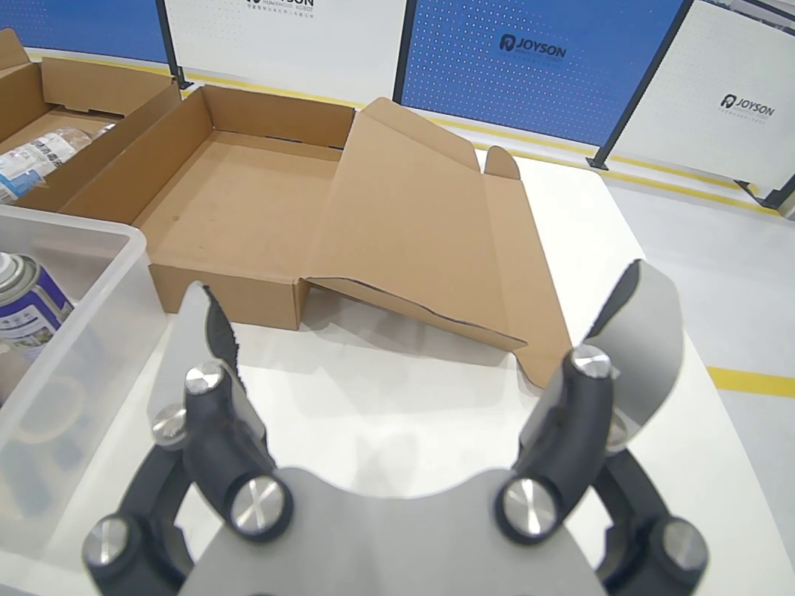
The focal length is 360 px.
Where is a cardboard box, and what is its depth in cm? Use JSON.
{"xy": [244, 195], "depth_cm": 43.0}
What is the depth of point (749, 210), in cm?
240.8
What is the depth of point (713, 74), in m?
2.059
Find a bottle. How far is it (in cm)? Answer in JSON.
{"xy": [25, 165], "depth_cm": 31.9}
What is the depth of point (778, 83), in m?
2.023
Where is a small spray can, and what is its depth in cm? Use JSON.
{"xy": [16, 293], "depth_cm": 19.4}
